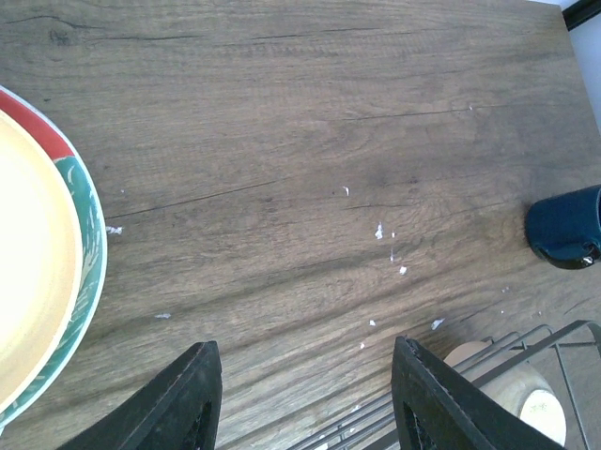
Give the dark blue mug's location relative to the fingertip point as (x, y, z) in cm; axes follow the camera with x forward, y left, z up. (33.1, -30.1, 4.1)
